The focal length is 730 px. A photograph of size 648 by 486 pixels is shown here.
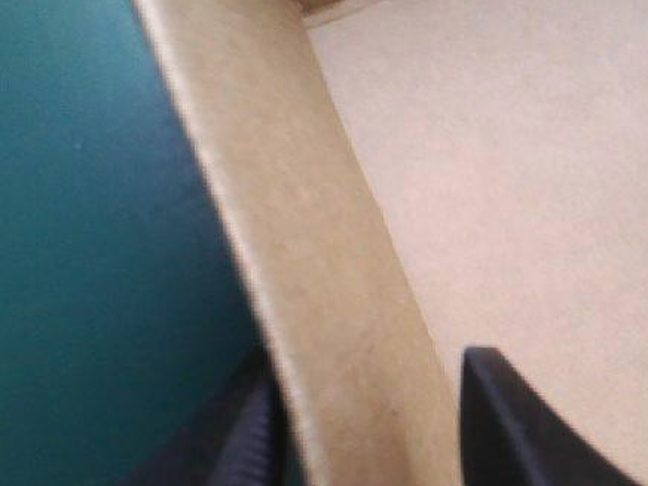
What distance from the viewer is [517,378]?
0.101 m

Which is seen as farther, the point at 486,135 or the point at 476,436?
the point at 486,135

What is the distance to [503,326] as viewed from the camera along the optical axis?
204mm

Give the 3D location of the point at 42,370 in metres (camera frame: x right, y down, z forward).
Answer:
(-0.075, 0.034, 0.205)

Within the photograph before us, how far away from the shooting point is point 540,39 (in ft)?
0.673

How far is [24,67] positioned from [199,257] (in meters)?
0.071

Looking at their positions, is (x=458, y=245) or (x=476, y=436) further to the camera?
(x=458, y=245)

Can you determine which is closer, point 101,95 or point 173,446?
point 173,446

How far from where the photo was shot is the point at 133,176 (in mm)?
207

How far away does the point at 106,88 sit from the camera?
207 millimetres

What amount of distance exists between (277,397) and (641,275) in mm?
141

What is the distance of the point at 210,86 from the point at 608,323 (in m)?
0.145

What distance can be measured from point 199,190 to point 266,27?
0.213 ft

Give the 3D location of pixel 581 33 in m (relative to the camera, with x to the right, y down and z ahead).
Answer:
(0.074, -0.061, 0.206)

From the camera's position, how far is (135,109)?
207mm

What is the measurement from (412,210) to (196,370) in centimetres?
7.4

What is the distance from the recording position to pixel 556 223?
20.4 centimetres

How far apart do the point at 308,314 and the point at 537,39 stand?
0.134 metres

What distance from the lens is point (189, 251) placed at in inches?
8.14

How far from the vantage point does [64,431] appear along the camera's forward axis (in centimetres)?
20.5

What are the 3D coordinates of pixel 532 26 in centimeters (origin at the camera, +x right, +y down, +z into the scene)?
(6.0, -6.2, 20.5)
